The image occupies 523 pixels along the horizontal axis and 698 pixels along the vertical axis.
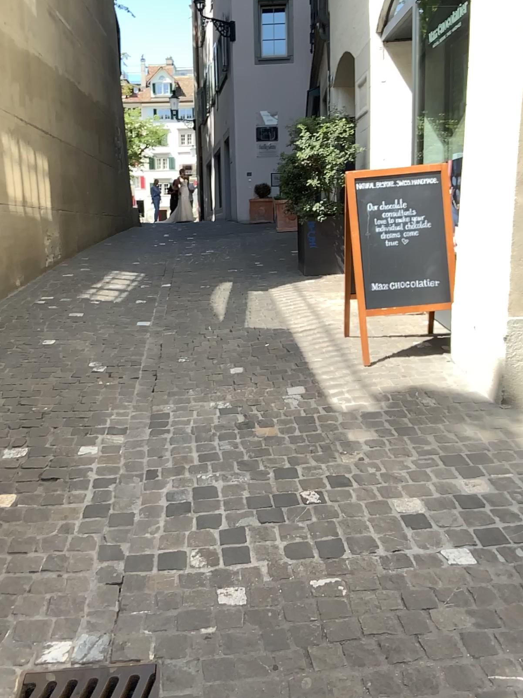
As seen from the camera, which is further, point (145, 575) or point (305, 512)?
point (305, 512)

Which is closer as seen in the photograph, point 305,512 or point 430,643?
point 430,643

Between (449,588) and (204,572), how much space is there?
31.2 inches

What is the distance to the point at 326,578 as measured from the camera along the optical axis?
231 centimetres

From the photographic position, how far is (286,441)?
3311mm

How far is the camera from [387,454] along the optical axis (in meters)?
3.14

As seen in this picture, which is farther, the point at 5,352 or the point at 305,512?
the point at 5,352

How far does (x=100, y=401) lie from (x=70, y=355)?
3.05 ft

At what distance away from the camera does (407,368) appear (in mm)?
4206

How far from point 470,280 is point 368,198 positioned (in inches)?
54.7

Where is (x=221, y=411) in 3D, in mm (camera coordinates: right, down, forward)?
(-213, 328, 3694)

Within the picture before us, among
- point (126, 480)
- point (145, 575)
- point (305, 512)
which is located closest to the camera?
point (145, 575)

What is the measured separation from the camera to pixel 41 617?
215cm

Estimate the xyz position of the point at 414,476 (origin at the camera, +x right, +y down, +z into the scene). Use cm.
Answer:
(63, 53, 293)

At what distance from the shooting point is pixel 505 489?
2801 mm

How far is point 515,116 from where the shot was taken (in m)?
3.36

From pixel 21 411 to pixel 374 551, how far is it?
211 centimetres

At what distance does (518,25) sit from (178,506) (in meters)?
2.69

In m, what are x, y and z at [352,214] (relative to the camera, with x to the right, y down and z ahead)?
(0.57, -0.85, 4.42)

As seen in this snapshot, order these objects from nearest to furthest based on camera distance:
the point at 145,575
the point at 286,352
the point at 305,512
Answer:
1. the point at 145,575
2. the point at 305,512
3. the point at 286,352

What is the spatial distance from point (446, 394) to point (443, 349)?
2.78 ft

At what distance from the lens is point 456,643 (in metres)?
2.01

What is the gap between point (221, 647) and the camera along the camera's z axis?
203 cm
